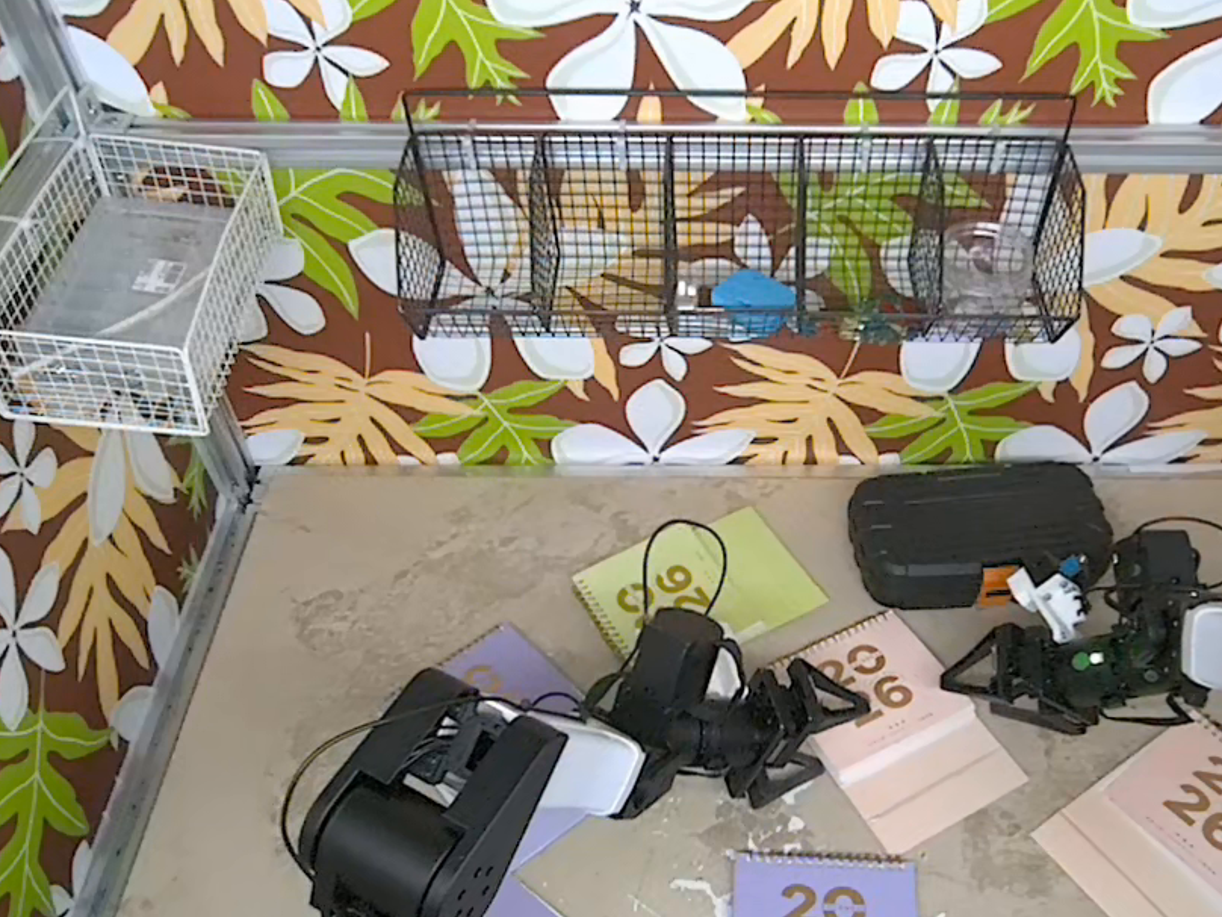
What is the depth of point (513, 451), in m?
1.265
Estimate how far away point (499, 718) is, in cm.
62.7
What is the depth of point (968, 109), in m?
0.948
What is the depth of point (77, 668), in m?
0.971
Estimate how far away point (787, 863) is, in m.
0.934
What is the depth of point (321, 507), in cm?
123.1
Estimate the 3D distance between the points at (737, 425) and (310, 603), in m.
0.490
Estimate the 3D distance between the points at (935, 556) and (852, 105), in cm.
42.0
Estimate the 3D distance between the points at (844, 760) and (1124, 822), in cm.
24.7
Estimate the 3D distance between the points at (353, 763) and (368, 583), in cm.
58.3
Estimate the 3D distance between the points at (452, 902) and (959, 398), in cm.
83.6
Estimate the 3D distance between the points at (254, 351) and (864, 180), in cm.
64.4
